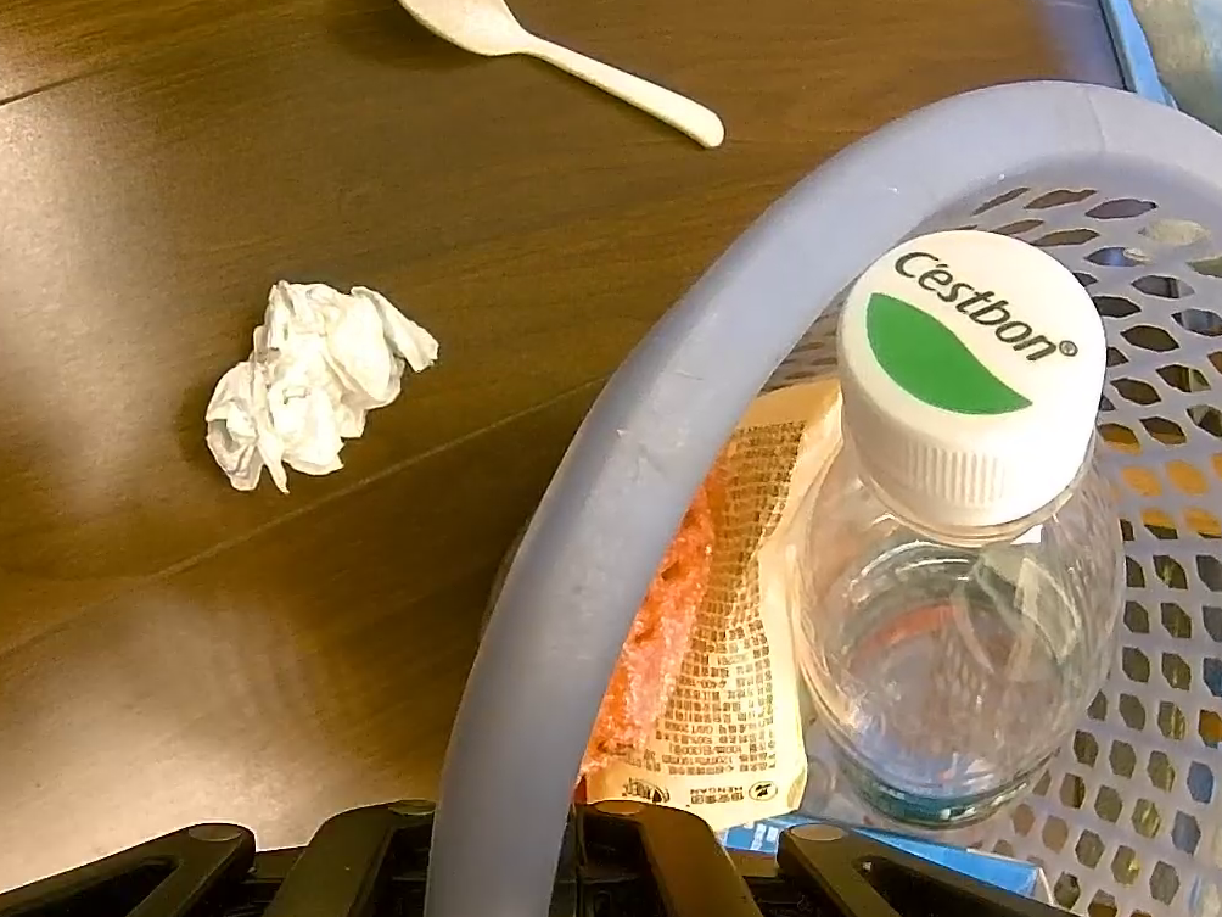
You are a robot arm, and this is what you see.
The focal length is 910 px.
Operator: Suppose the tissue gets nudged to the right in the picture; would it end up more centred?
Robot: Yes
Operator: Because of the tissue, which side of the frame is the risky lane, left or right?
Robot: Left
